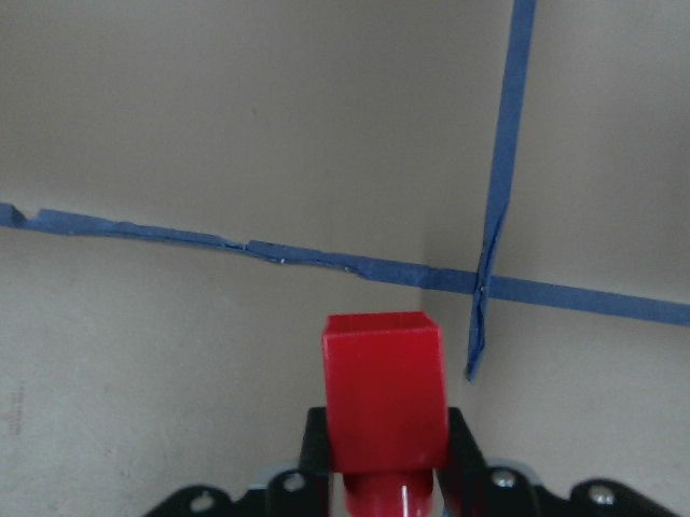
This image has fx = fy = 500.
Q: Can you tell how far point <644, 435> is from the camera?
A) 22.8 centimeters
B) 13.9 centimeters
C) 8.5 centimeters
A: A)
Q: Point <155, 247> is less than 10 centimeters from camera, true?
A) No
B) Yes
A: A)
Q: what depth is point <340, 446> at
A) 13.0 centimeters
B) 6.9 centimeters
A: A)
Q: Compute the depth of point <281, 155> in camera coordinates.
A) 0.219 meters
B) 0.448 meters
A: A)
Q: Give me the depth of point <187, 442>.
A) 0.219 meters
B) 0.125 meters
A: A)
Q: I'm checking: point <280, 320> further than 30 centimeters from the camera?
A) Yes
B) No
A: B)
